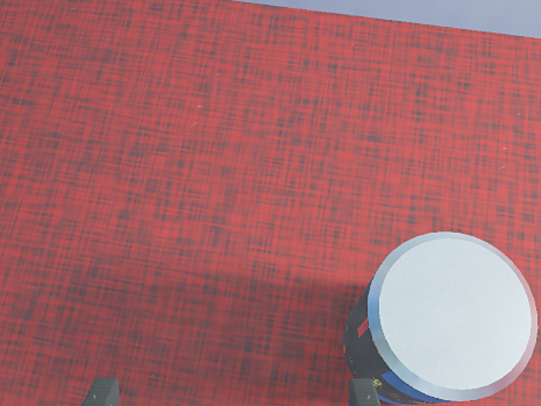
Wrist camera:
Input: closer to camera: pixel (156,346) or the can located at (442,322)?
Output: The can located at (442,322).
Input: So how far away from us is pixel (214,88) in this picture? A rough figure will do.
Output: 0.41m.
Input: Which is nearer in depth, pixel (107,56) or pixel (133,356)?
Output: Pixel (133,356).
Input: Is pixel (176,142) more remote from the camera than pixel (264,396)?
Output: Yes.
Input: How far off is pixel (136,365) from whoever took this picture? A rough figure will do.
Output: 0.35m.
